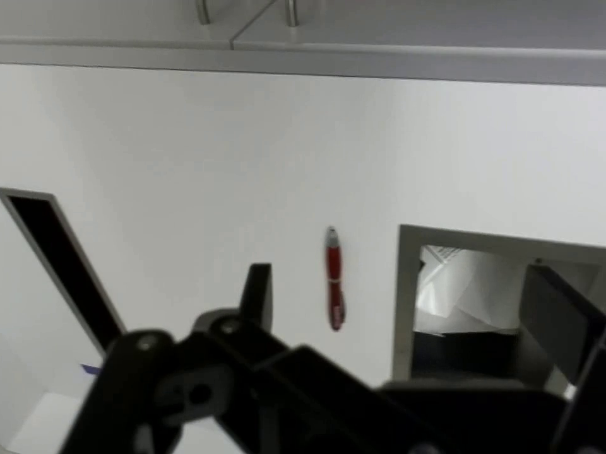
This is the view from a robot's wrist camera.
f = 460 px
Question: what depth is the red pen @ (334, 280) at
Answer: 42.1 centimeters.

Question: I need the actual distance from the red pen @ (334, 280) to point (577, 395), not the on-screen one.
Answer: 33.8 centimeters.

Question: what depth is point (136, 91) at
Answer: 34.7 centimeters.

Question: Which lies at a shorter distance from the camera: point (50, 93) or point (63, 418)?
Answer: Point (50, 93).

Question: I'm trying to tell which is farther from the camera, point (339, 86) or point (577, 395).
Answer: Point (339, 86).

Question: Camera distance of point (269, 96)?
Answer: 32.0 centimeters.

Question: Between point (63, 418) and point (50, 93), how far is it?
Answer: 64.7 centimeters.

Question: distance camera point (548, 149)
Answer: 29.1 centimeters.

